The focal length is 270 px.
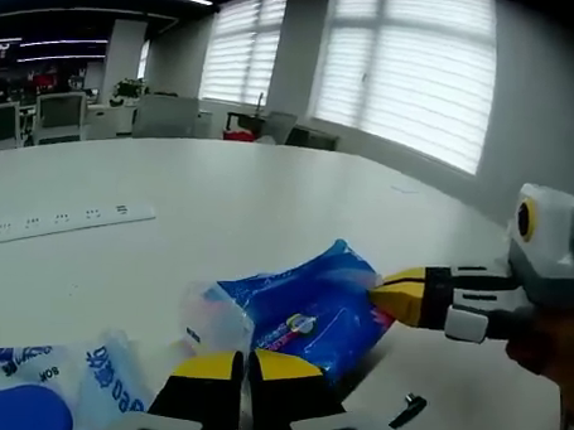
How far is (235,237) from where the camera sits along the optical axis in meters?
0.317

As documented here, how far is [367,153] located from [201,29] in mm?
4145

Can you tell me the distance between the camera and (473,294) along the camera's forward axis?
0.475 ft

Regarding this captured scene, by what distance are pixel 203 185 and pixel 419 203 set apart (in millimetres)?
691

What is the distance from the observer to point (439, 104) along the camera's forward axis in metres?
1.690

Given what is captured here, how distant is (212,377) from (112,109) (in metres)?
3.066

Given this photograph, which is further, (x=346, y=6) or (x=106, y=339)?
(x=346, y=6)

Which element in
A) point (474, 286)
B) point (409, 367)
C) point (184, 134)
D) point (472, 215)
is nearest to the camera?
point (474, 286)

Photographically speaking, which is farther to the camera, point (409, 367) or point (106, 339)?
point (409, 367)

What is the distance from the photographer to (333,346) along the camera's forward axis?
5.10 inches

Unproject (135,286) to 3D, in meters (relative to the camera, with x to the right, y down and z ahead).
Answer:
(-0.127, 0.061, 0.194)

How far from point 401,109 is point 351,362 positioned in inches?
88.23

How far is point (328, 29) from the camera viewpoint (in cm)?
229.4

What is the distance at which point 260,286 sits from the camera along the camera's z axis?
13.6 cm

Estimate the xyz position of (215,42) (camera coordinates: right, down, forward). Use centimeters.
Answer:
(-113.2, -302.4, 381.7)

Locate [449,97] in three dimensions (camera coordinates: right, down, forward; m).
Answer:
(1.266, -0.889, 1.617)

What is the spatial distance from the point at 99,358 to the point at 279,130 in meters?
2.193

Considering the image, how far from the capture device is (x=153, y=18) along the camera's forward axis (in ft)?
13.213

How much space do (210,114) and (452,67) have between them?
105.42 inches

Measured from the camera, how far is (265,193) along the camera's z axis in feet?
1.640

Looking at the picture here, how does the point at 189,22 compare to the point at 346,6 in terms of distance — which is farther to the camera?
the point at 189,22

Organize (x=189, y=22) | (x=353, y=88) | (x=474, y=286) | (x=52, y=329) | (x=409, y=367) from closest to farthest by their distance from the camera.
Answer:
(x=52, y=329) → (x=474, y=286) → (x=409, y=367) → (x=353, y=88) → (x=189, y=22)

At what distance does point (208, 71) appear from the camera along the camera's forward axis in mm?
3990
